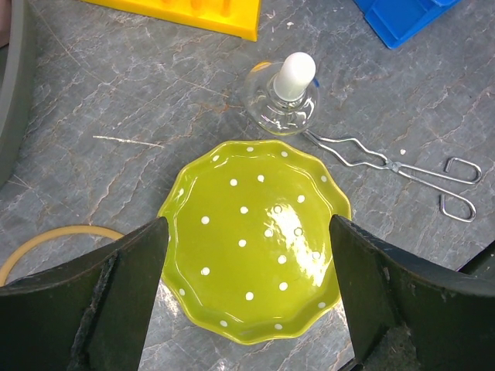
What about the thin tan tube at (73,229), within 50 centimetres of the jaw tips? yep
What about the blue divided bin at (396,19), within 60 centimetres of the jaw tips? yep
